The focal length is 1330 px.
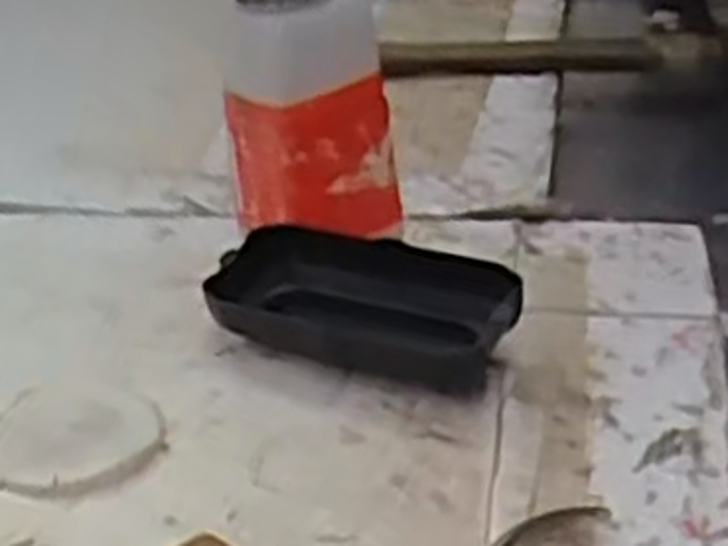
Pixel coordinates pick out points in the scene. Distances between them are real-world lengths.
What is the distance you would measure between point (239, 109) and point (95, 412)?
13.7 centimetres

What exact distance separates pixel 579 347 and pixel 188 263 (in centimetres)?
16.5

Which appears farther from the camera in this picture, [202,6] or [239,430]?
[202,6]

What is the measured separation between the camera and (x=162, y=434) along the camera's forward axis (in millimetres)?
446

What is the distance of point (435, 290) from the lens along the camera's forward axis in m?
0.479

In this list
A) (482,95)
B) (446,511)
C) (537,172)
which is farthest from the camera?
(482,95)

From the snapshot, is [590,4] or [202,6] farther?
[590,4]

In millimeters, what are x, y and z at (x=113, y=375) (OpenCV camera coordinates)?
(-90, 37, 476)

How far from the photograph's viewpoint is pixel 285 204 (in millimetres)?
514

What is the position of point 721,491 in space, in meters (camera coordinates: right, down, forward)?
(0.107, 0.066, 0.408)

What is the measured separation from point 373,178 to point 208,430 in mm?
136

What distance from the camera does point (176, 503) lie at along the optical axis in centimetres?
41.4

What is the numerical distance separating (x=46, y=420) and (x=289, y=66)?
163 mm

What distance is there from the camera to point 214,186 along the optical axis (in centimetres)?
61.7

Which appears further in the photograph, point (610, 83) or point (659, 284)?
point (610, 83)

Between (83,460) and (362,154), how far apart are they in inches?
6.64

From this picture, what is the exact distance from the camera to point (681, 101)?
2.452 ft

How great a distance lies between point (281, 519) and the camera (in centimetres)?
40.5

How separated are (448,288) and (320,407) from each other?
6.4cm

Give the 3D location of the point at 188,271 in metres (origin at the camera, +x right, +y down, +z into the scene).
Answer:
(-0.071, -0.001, 0.537)

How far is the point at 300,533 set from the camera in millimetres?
399

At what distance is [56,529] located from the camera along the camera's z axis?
40.5cm

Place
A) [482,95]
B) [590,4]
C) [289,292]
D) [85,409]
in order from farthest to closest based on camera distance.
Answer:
[590,4], [482,95], [289,292], [85,409]
